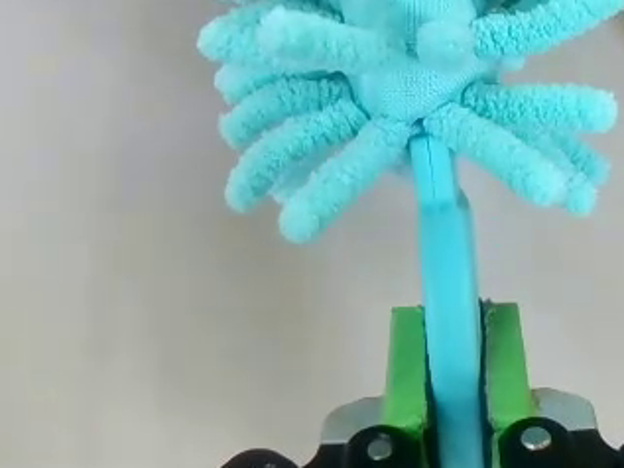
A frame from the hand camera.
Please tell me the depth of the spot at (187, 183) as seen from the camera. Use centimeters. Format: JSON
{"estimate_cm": 24.5}

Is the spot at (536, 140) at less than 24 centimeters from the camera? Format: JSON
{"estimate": true}

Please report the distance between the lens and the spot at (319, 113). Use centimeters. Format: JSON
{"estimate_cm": 11.9}

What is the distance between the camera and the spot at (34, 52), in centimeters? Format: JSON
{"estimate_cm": 23.1}

